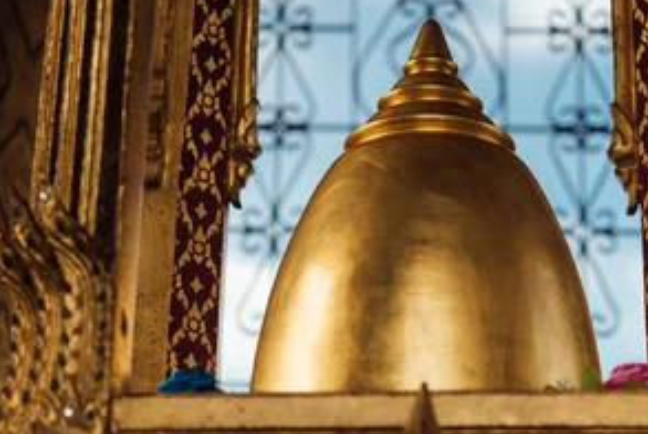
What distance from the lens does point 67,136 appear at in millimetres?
2375

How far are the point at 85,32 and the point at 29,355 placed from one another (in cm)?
39

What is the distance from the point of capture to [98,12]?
2.45 m

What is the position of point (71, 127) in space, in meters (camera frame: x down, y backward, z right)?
(-0.10, -2.38, -0.27)

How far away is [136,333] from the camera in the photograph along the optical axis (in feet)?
8.63

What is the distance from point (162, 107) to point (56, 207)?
2.62ft

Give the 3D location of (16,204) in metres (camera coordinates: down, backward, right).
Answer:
(-0.01, -2.32, -0.32)

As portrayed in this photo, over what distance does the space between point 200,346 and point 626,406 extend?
1.09 metres

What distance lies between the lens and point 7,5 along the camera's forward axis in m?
3.97

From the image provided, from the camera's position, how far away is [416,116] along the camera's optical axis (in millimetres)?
2963

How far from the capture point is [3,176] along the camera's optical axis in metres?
3.83

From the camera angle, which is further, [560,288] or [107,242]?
[560,288]

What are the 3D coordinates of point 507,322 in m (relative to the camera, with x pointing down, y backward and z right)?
(0.13, -2.65, 0.22)

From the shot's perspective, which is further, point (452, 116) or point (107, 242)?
point (452, 116)

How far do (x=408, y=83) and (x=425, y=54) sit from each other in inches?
3.1

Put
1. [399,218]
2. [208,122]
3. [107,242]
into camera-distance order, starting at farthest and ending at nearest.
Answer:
[208,122] → [399,218] → [107,242]

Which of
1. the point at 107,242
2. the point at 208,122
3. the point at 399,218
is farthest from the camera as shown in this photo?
the point at 208,122

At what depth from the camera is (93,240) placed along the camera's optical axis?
229cm

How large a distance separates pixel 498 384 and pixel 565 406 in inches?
17.4

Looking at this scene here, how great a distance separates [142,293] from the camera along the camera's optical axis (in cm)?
276

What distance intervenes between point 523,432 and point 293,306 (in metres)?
0.63

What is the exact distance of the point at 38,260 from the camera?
7.50ft
